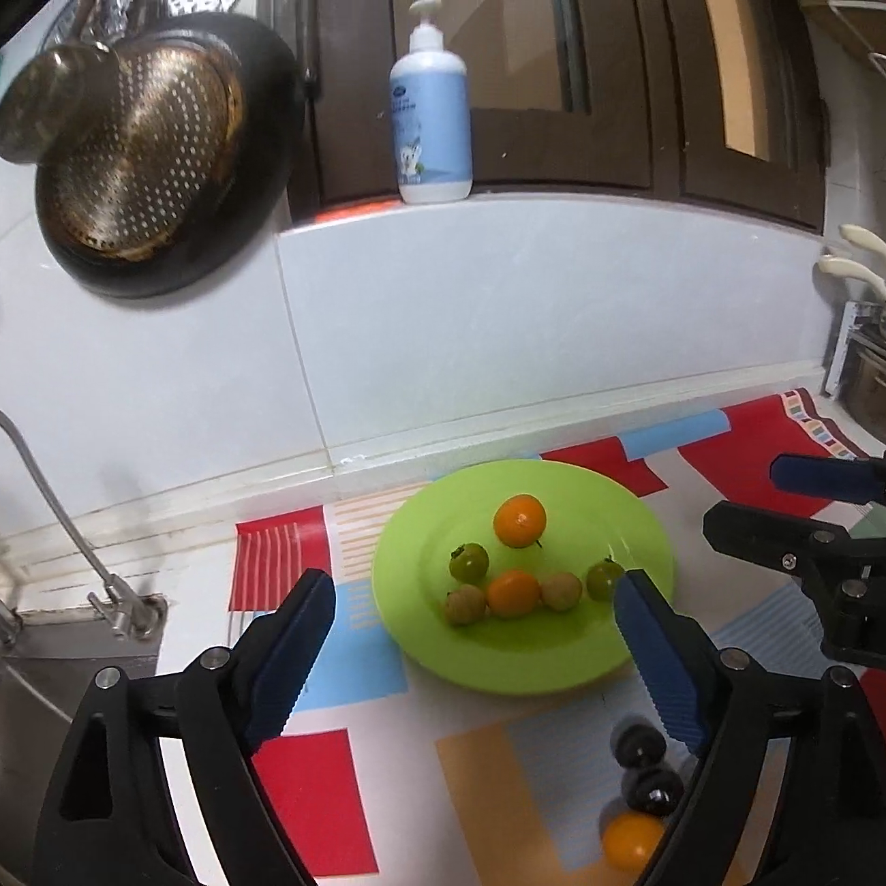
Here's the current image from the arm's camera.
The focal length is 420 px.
Q: Can the hand, opened 0.049 m, get around the small orange fruit @ (514, 591)? (Y/N)
A: Y
Q: Camera-to-lime-green plate range? Roughly is fine.
A: about 0.24 m
